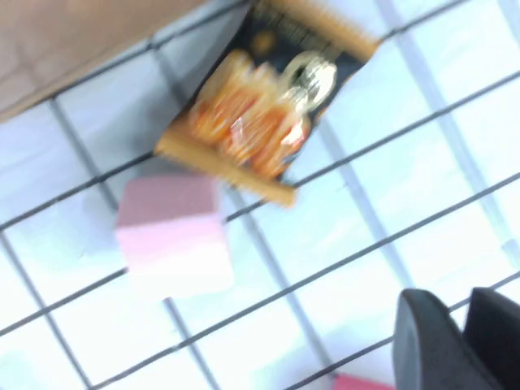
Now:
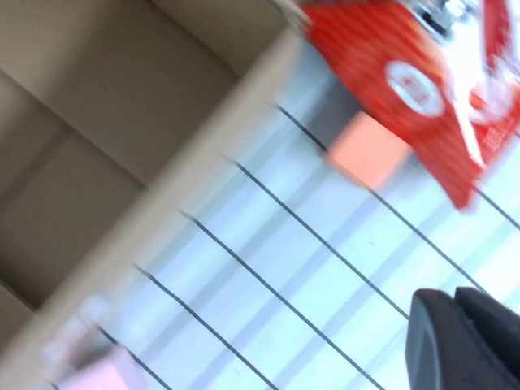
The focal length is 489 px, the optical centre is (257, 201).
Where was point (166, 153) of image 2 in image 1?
out of view
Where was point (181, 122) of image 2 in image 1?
out of view
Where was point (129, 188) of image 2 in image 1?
out of view
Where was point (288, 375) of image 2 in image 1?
[393, 227]
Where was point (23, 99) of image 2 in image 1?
out of view
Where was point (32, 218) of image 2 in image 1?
out of view
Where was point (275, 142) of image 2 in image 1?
out of view
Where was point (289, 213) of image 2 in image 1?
out of view
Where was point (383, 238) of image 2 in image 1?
out of view
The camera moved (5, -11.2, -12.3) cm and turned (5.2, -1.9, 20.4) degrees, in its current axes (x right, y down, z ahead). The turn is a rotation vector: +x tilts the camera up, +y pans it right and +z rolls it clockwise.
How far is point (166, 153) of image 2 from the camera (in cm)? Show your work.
Match in image 1: out of view, so can't triangulate
Estimated depth: about 33.7 cm
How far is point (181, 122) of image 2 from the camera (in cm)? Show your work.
Match in image 1: out of view, so can't triangulate
Estimated depth: about 33.6 cm
